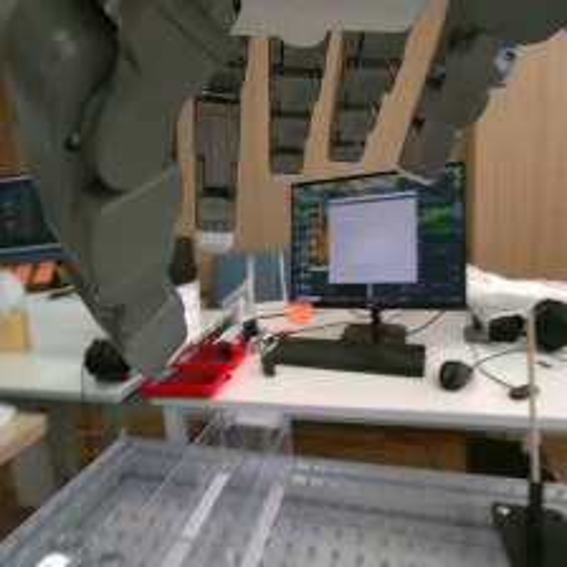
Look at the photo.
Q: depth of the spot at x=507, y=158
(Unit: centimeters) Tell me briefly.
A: From where the picture was taken, the spot at x=507, y=158 is about 218.1 cm away.
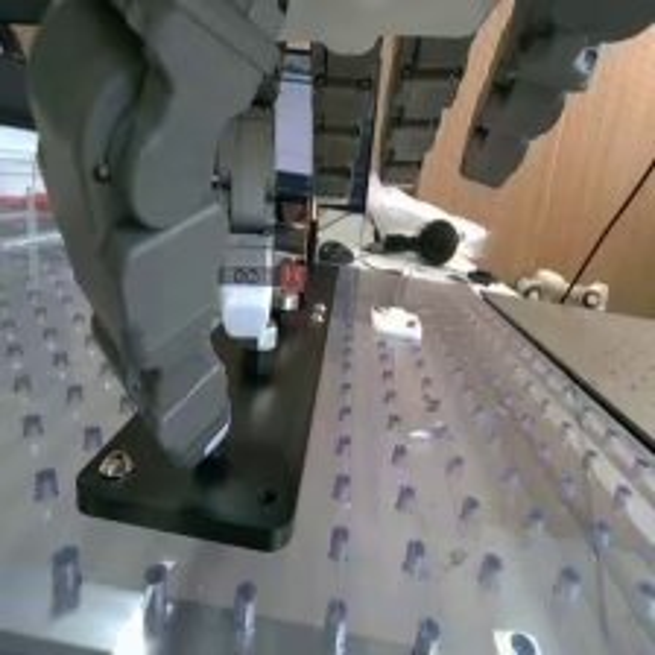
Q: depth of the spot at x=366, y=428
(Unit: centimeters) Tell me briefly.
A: From where the picture was taken, the spot at x=366, y=428 is about 19.0 cm away.
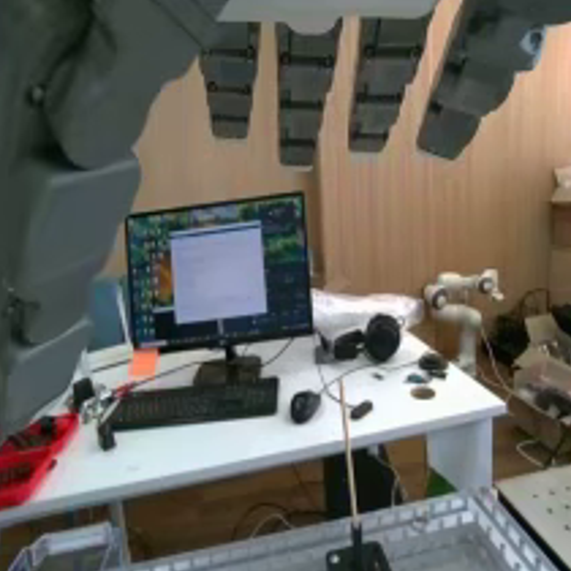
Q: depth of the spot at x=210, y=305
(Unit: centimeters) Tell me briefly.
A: From where the picture was taken, the spot at x=210, y=305 is about 109.3 cm away.
